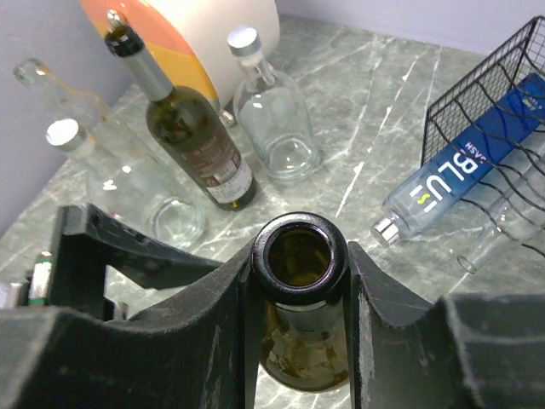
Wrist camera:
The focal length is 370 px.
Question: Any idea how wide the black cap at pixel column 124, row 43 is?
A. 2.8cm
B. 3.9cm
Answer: A

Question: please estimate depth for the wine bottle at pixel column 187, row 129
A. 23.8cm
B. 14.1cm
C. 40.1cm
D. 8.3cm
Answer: C

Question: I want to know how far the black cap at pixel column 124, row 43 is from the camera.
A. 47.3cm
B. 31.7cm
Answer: B

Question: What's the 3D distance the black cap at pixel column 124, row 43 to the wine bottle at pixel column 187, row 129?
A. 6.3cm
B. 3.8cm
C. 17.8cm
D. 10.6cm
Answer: D

